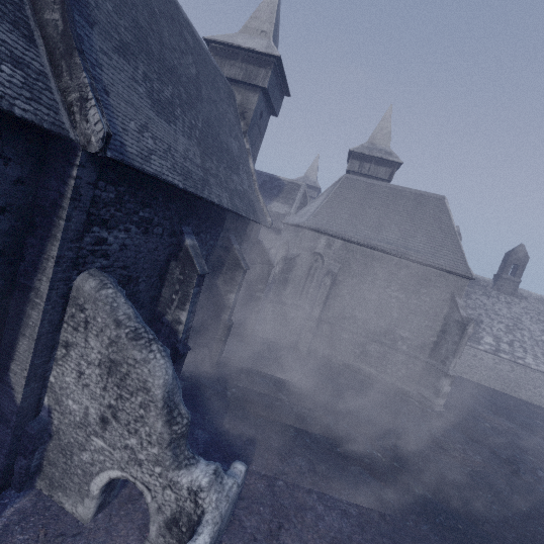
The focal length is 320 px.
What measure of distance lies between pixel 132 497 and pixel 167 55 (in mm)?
11849

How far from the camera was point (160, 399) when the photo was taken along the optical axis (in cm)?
571

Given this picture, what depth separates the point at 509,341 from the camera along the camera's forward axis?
29195 mm

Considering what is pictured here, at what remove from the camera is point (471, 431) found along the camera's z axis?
17.6m

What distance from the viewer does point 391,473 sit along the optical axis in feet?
37.4

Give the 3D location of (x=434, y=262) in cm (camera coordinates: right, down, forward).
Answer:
(917, -55, 1882)

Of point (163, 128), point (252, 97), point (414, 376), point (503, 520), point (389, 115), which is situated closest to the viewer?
point (163, 128)

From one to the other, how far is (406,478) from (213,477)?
28.4 ft

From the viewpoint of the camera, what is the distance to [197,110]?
11286 mm

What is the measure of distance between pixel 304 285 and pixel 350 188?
759 cm

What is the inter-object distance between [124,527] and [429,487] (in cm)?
997

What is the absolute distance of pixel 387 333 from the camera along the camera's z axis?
19.7 m

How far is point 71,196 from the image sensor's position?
5.46 metres

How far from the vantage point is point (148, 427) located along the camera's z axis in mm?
5731

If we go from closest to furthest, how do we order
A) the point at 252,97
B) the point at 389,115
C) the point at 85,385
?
1. the point at 85,385
2. the point at 252,97
3. the point at 389,115

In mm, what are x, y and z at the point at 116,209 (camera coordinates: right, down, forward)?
(-3269, -1310, 6659)

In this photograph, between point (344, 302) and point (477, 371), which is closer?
point (344, 302)

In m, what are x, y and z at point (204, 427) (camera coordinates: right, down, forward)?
(-2.18, 5.00, 10.32)

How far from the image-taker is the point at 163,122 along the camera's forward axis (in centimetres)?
843

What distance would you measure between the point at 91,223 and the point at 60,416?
3.94 metres

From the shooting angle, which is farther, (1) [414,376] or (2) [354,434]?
(1) [414,376]

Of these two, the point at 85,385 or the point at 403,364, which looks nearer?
the point at 85,385

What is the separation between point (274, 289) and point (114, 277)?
14.3 metres
